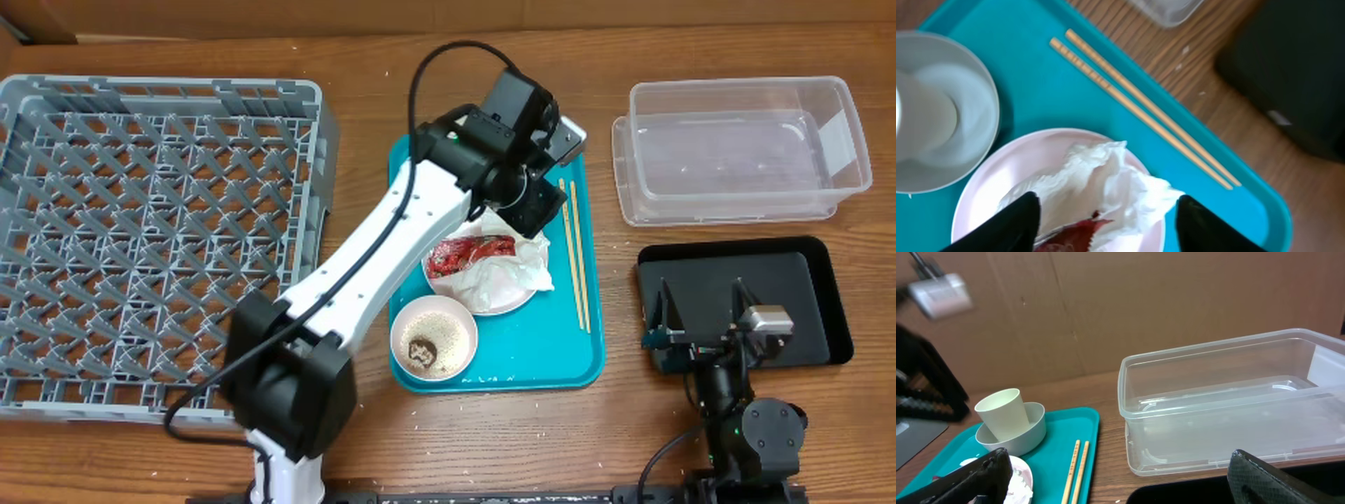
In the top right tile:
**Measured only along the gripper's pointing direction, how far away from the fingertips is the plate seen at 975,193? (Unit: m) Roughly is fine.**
0.09 metres ahead.

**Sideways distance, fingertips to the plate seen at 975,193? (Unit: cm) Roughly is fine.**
Looks like 12 centimetres left.

